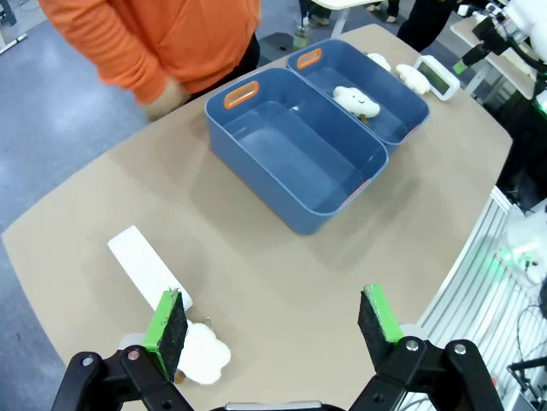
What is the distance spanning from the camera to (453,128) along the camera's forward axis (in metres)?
0.726

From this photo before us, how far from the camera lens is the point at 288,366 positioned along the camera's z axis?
41.8 centimetres

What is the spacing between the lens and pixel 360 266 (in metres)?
0.508

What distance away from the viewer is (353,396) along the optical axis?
0.408 metres

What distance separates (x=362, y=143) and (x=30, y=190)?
1559 mm

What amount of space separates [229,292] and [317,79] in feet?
1.669

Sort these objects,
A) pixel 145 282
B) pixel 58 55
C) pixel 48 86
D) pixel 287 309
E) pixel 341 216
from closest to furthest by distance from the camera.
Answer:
pixel 145 282 < pixel 287 309 < pixel 341 216 < pixel 48 86 < pixel 58 55

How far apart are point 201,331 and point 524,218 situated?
0.950 meters

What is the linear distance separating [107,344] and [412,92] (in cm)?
73.5

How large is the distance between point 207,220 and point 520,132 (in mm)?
1970

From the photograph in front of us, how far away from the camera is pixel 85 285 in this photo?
41.7cm

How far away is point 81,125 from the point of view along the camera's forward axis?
1.467 metres

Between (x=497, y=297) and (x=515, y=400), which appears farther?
(x=497, y=297)

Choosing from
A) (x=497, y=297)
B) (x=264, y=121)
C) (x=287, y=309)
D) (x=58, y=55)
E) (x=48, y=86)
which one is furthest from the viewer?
(x=58, y=55)

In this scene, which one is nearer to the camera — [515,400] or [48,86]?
[515,400]

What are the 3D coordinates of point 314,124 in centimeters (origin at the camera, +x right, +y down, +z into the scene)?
(8.1, -15.9, 60.2)

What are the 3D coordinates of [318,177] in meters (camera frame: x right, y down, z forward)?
(0.081, -0.050, 0.564)

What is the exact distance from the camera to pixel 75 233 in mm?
449

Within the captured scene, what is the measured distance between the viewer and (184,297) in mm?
411

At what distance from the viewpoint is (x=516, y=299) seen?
69.5 centimetres

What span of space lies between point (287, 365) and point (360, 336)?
124mm

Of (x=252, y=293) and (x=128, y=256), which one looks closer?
(x=128, y=256)

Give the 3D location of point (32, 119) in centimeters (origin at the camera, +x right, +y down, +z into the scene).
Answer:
(-142.3, -51.3, 143.3)
